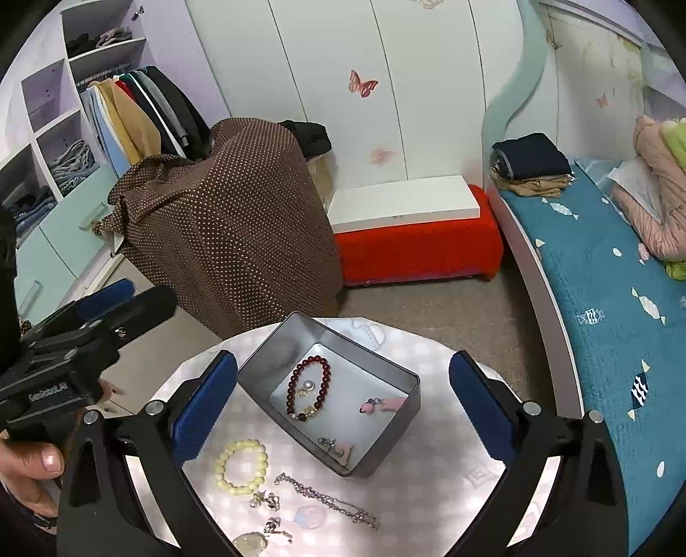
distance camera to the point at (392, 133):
102.1 cm.
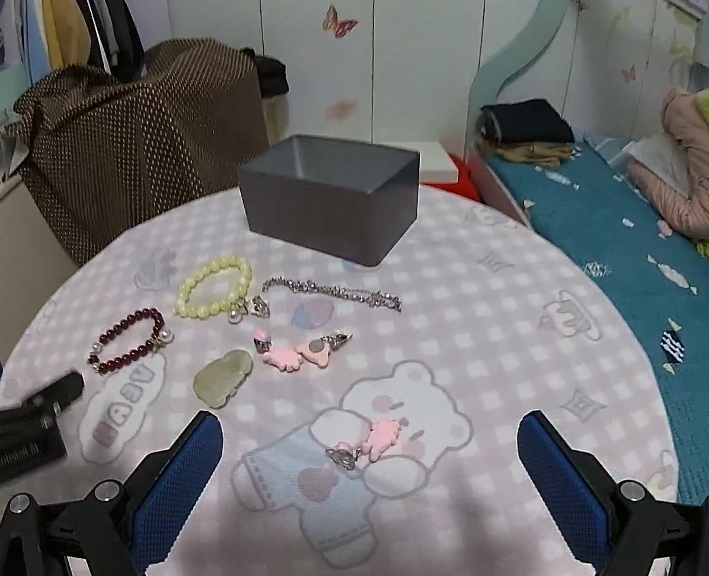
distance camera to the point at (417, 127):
133.5 cm.
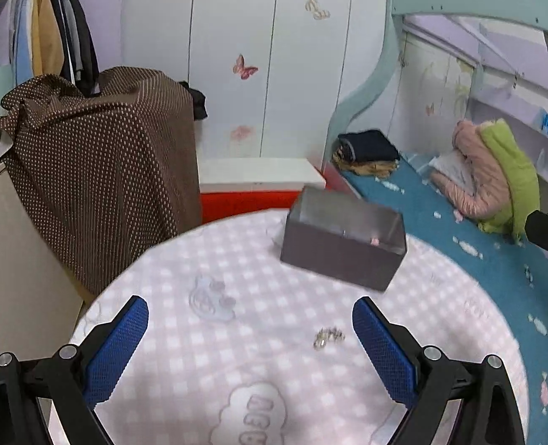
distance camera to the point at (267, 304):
26.8 cm.
